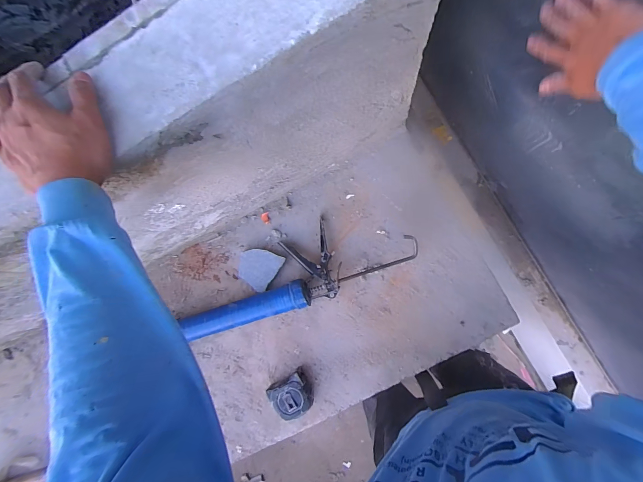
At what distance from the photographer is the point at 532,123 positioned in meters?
0.65

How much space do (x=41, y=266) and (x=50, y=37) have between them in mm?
1782

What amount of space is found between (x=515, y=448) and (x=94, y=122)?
46.4 centimetres

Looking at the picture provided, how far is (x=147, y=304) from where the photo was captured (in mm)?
276

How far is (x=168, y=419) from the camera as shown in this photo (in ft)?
0.85

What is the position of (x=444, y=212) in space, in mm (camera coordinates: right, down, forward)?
(254, -59, 655)

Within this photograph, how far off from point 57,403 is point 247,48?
1.100ft

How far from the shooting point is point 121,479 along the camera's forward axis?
21.9 cm

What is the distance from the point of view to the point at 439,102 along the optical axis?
98.6 centimetres

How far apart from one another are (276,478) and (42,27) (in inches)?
87.99

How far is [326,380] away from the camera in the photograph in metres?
0.67

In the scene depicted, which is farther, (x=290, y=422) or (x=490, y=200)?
(x=490, y=200)

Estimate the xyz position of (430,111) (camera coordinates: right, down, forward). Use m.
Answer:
(0.342, -0.408, 0.998)

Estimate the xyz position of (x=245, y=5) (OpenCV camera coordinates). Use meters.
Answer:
(-0.073, -0.225, 0.304)

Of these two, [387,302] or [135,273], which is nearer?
[135,273]

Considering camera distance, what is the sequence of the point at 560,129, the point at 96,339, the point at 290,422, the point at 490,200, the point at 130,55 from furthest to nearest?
the point at 490,200, the point at 290,422, the point at 560,129, the point at 130,55, the point at 96,339

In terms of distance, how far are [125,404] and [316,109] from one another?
39.5 cm

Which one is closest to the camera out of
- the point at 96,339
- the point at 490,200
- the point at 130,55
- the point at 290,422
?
the point at 96,339

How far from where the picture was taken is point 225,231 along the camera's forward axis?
717mm

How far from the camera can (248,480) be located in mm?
1369

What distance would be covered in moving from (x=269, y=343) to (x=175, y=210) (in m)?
0.35

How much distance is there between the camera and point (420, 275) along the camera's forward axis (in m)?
0.66

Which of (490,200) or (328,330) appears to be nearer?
(328,330)
